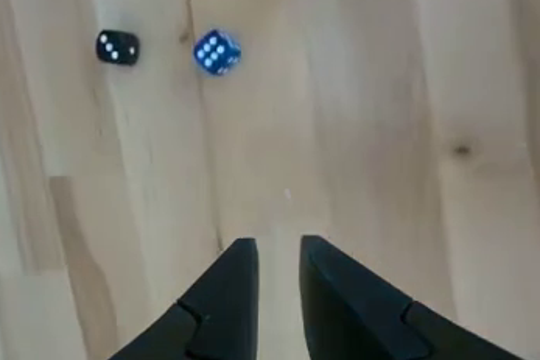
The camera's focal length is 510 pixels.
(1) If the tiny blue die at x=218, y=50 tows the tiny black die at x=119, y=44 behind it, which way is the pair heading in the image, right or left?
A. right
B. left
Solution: A
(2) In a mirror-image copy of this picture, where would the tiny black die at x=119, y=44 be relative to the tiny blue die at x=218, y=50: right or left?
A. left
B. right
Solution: B
